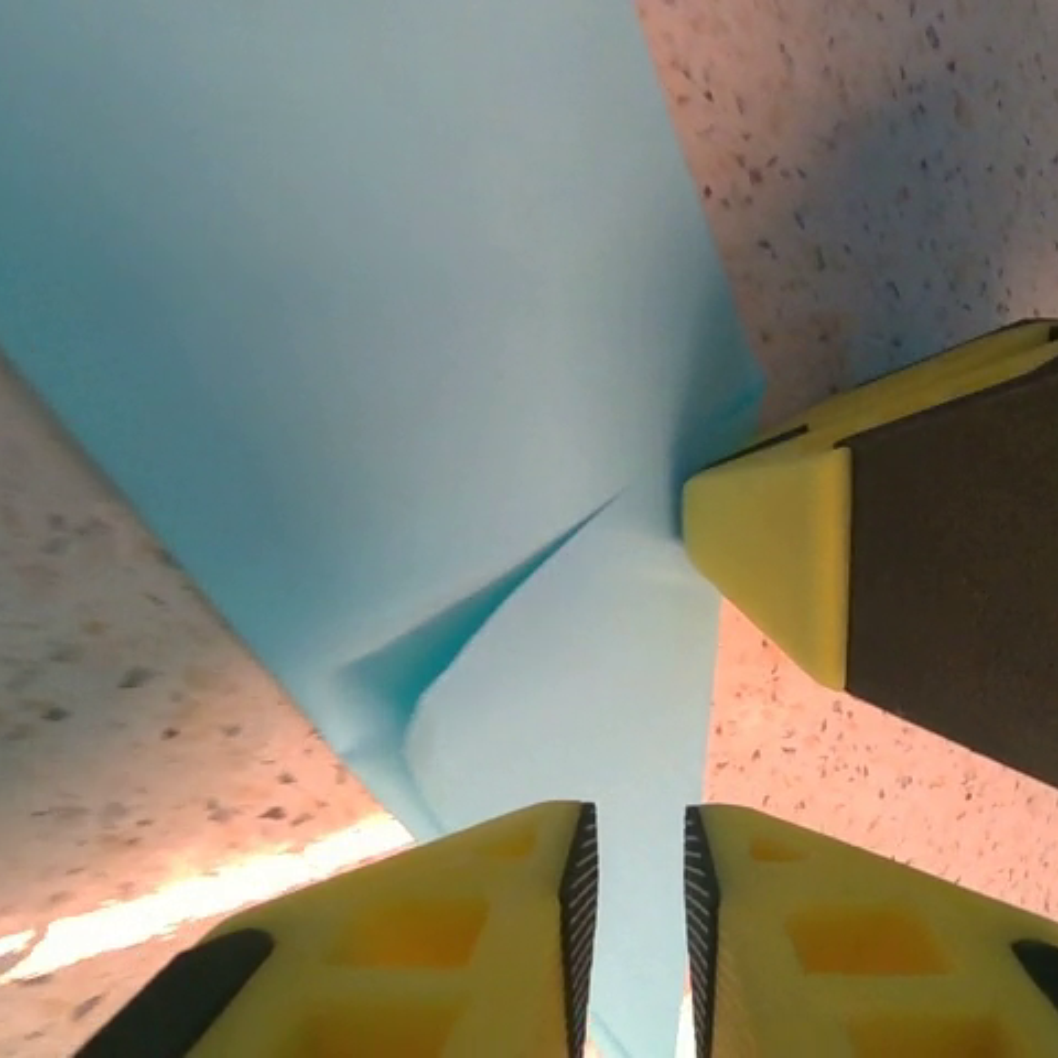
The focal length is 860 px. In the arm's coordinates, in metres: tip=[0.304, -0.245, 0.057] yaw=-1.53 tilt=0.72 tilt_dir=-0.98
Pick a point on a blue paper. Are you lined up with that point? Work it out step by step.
Blue paper: at (358, 276)
Going straight down, the gripper lands at: (457, 721)
Error right in the picture: about -0.013 m
Error up in the picture: about 0.066 m
Picture right, in the arm's axes = (cos(yaw), sin(yaw)) = (cos(-1.53), sin(-1.53)) = (0.041, -0.999)
Picture up, in the arm's axes = (-sin(yaw), cos(yaw)) = (0.999, 0.041)
Move = error right * picture right + error up * picture up = -0.013 * (0.041, -0.999) + 0.066 * (0.999, 0.041) = (0.065, 0.016) m
Goal = tip + move = (0.304, -0.245) + (0.065, 0.016) = (0.369, -0.229) m
Length of the move = sqrt(0.065^2 + 0.016^2) = 0.067 m
Lined up (within 0.02 m)? 0.067 >= 0.02, so no
